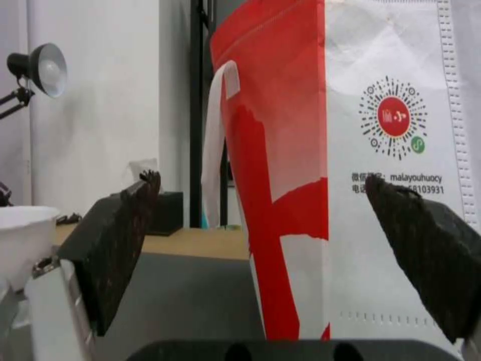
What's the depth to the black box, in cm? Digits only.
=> 75.8
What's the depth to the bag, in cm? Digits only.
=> 17.8
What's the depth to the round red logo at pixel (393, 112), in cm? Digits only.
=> 17.3
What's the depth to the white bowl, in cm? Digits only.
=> 40.2
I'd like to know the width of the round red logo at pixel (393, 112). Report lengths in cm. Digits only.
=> 2.3
